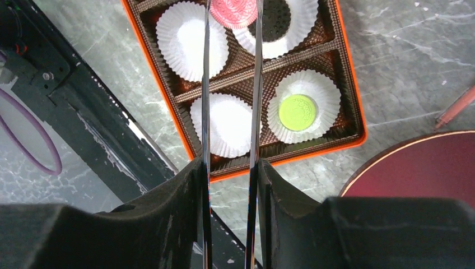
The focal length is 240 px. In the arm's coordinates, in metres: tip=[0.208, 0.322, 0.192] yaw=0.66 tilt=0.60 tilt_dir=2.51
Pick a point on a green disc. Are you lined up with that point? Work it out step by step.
Green disc: pixel (297, 109)
Spot straight below the gripper: (261, 111)
Gap right in the image ≈ 0.043 m
Gap up in the image ≈ 0.002 m
Image right, in the arm's axes = (cos(yaw), sin(yaw)) = (cos(0.66), sin(0.66)) = (0.790, 0.613)
Image up, in the arm's axes = (-sin(yaw), cos(yaw)) = (-0.613, 0.790)
Move = gap right × image right + gap up × image up = 0.043 × (0.790, 0.613) + 0.002 × (-0.613, 0.790) = (0.033, 0.028) m
New position = tip + move = (0.208, 0.322) + (0.033, 0.028) = (0.241, 0.350) m
Length of the move = √(0.033² + 0.028²) = 0.043 m
Lined up (within 0.02 m)? 0.043 ≥ 0.02, so no
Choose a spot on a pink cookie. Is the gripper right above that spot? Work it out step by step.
Pink cookie: pixel (233, 12)
Spot straight below the gripper: (261, 111)
Gap right in the image ≈ -0.017 m
Gap up in the image ≈ 0.098 m
Image right, in the arm's axes = (cos(yaw), sin(yaw)) = (cos(0.66), sin(0.66)) = (0.790, 0.613)
Image up, in the arm's axes = (-sin(yaw), cos(yaw)) = (-0.613, 0.790)
Move = gap right × image right + gap up × image up = -0.017 × (0.790, 0.613) + 0.098 × (-0.613, 0.790) = (-0.074, 0.067) m
New position = tip + move = (0.208, 0.322) + (-0.074, 0.067) = (0.134, 0.389) m
Length of the move = √((-0.074)² + 0.067²) = 0.100 m
Lined up (within 0.02 m)? 0.100 ≥ 0.02, so no
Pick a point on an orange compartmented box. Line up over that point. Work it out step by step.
Orange compartmented box: pixel (320, 46)
Spot straight below the gripper: (261, 111)
Gap right in the image ≈ 0.060 m
Gap up in the image ≈ 0.074 m
Image right, in the arm's axes = (cos(yaw), sin(yaw)) = (cos(0.66), sin(0.66)) = (0.790, 0.613)
Image up, in the arm's axes = (-sin(yaw), cos(yaw)) = (-0.613, 0.790)
Move = gap right × image right + gap up × image up = 0.060 × (0.790, 0.613) + 0.074 × (-0.613, 0.790) = (0.002, 0.095) m
New position = tip + move = (0.208, 0.322) + (0.002, 0.095) = (0.210, 0.417) m
Length of the move = √(0.002² + 0.095²) = 0.095 m
Already lined up (within 0.02 m)? 0.095 ≥ 0.02, so no
